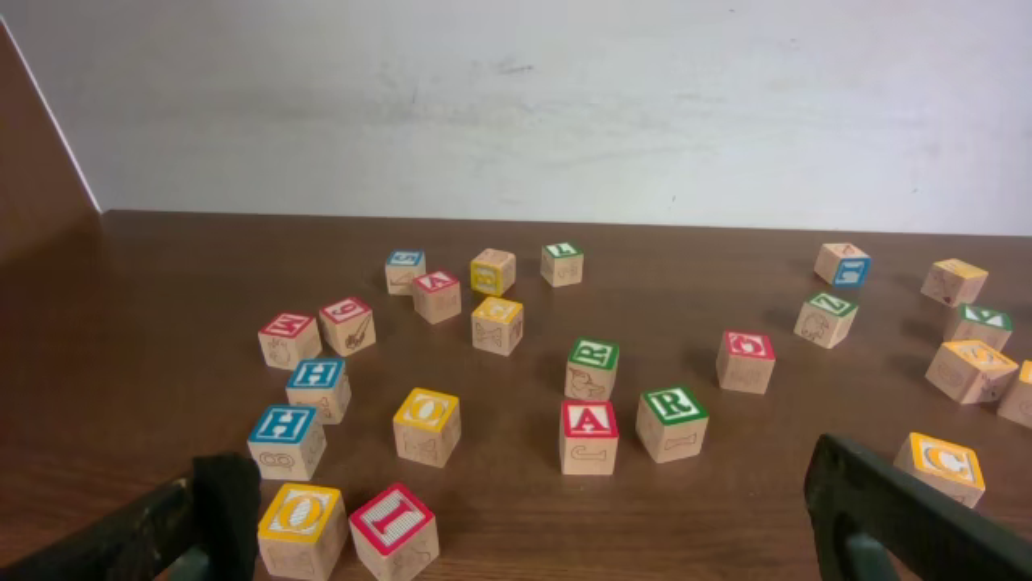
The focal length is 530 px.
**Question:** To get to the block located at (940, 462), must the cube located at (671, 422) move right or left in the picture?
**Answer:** right

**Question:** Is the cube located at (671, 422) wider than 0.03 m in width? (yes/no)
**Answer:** yes

